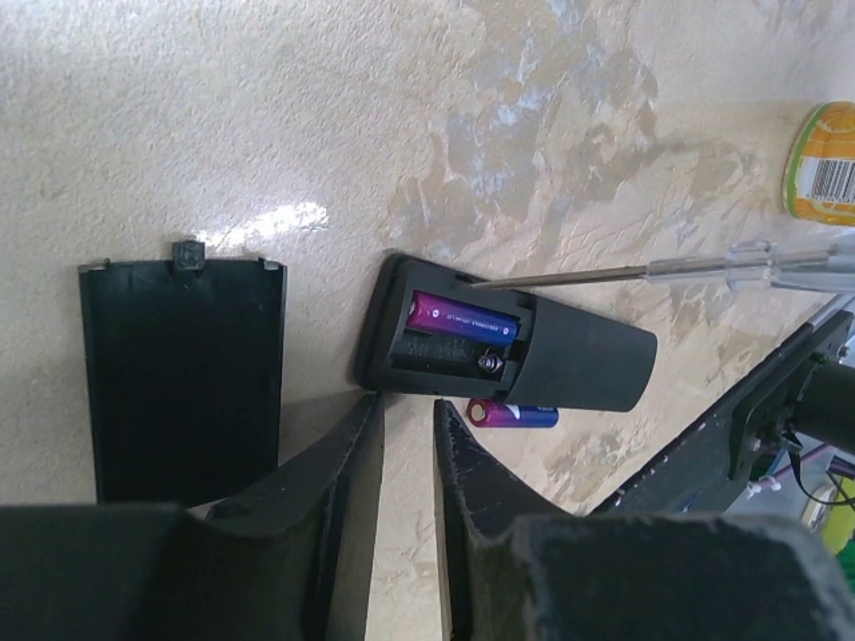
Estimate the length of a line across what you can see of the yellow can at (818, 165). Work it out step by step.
Real span ≈ 6.0 cm
Edges: (818, 108), (818, 221)
Apparent span = 221 − 108 = 113 px
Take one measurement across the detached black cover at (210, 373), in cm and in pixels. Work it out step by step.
Real span ≈ 3.9 cm
Edges: (88, 373), (281, 373)
Apparent span = 281 − 88 = 193 px
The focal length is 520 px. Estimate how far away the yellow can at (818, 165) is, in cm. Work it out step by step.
Distance = focal length × real span ÷ apparent span = 520 × 6.0 ÷ 113 = 27.6 cm
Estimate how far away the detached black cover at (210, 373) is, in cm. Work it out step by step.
Distance = focal length × real span ÷ apparent span = 520 × 3.9 ÷ 193 = 10.5 cm
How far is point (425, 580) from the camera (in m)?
0.20
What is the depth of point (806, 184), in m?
0.28
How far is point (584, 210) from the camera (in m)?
0.19
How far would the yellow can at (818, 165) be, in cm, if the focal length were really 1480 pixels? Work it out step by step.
Distance = focal length × real span ÷ apparent span = 1480 × 6.0 ÷ 113 = 78.6 cm
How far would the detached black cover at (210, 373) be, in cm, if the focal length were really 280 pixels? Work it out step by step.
Distance = focal length × real span ÷ apparent span = 280 × 3.9 ÷ 193 = 5.7 cm
